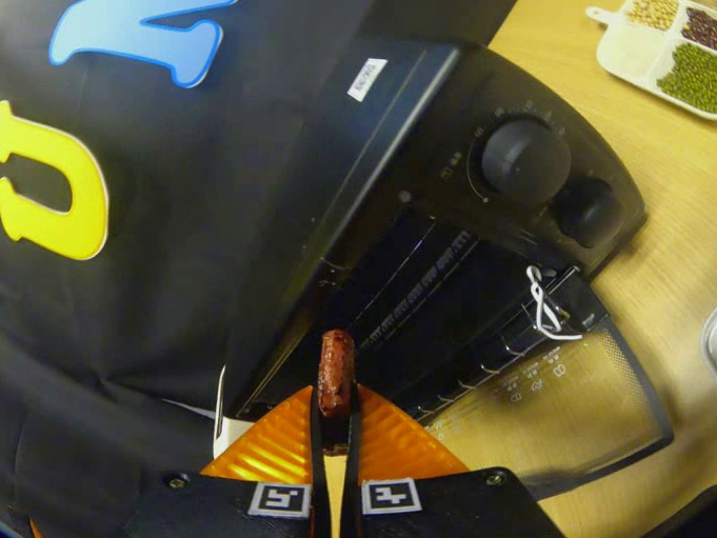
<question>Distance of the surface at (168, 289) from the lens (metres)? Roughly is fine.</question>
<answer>The camera is 0.56 meters from the surface at (168, 289).</answer>
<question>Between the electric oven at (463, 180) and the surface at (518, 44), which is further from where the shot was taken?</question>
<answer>The surface at (518, 44).</answer>
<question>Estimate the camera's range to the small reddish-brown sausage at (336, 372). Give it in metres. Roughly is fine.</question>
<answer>I'd estimate 0.12 meters.</answer>
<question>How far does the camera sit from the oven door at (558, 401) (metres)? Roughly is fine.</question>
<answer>The oven door at (558, 401) sits about 0.17 meters away.</answer>
